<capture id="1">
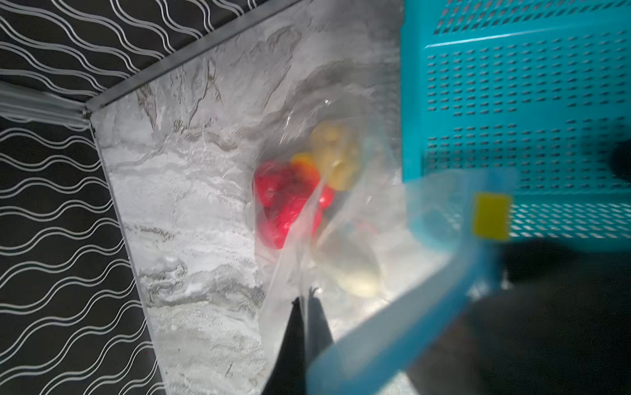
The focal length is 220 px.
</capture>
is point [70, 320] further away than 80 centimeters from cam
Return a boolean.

false

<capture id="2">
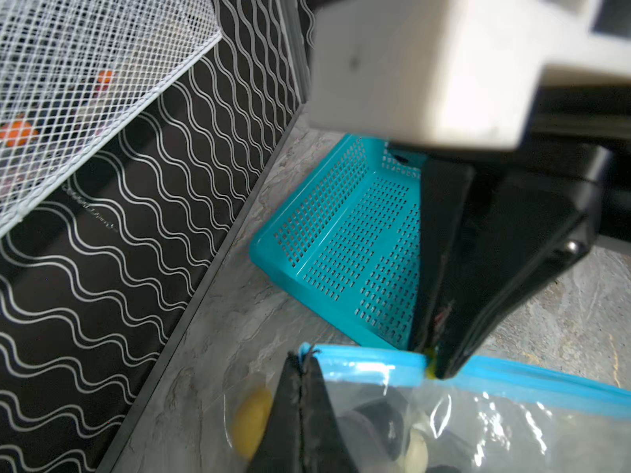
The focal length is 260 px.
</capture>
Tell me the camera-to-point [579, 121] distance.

7.7 centimeters

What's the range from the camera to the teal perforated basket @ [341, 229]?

48.3 centimeters

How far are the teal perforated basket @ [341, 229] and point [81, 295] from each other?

38.3 centimeters

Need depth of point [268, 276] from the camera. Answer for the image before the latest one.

35.2 centimeters

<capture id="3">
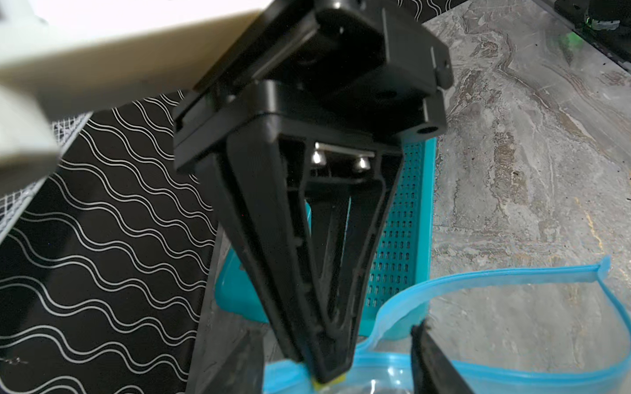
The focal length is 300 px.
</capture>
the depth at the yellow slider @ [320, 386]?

10.3 centimeters

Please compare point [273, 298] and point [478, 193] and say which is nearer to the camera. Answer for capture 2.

point [478, 193]

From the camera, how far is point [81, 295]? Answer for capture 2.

31.9 centimeters

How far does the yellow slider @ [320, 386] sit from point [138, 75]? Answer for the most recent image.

10.3 centimeters

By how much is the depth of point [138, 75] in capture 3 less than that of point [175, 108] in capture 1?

29.5 centimeters

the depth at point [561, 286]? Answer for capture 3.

29.8 centimeters

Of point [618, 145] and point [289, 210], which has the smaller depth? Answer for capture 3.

point [289, 210]

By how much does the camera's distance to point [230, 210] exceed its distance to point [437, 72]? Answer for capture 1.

7.1 centimeters

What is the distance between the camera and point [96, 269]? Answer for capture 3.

44.0 centimeters

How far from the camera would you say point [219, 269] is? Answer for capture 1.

37.0 centimeters

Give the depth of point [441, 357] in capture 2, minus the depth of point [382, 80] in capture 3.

3.0 centimeters

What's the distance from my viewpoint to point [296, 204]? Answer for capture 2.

40.6 centimeters

